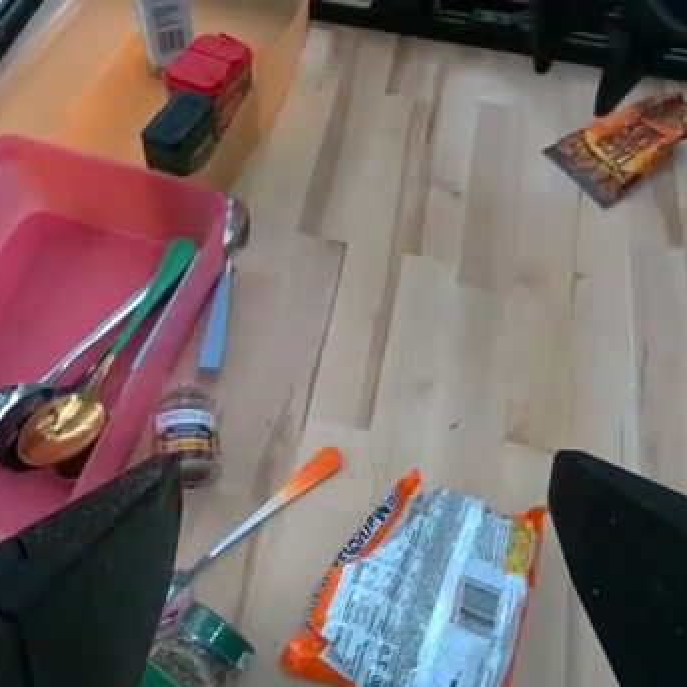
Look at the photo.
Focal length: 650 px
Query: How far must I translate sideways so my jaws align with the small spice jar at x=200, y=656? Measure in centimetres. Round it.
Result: Left 7 centimetres
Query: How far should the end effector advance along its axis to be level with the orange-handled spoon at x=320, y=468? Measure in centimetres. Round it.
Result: About 27 centimetres
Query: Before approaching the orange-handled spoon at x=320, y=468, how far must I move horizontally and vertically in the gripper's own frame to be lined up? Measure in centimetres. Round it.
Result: Left 1 centimetre / down 15 centimetres
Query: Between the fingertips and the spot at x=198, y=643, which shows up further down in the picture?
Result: The spot at x=198, y=643
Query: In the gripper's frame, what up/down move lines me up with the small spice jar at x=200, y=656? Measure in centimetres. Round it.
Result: Down 19 centimetres
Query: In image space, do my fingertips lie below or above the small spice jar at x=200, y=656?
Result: Above
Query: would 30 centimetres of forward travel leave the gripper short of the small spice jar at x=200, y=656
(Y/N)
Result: N
